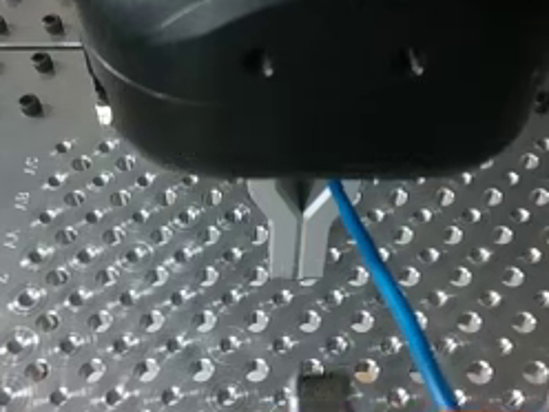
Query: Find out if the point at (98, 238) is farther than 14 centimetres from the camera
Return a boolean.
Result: True
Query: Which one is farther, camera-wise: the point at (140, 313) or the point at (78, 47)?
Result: point at (78, 47)
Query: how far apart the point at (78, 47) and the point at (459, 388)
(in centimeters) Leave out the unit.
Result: 25.2
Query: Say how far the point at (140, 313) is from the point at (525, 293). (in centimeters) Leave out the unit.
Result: 14.9
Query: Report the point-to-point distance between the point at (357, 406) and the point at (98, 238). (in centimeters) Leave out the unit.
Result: 12.5
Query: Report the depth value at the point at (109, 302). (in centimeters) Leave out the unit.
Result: 26.0
